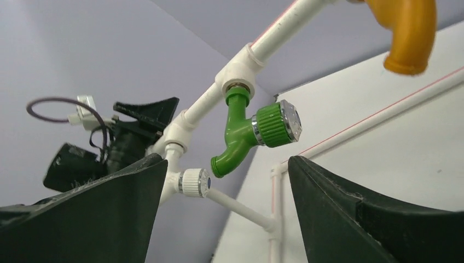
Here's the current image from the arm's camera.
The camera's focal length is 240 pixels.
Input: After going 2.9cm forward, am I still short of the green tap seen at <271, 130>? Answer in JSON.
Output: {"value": true}
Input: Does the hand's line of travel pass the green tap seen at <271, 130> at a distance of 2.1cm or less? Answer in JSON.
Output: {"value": false}
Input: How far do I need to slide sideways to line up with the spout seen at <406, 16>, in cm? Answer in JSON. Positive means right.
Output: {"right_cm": 9.5}
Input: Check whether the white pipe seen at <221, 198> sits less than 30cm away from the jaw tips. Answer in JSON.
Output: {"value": false}
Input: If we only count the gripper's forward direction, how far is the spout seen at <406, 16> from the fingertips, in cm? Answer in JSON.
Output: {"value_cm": 4.3}
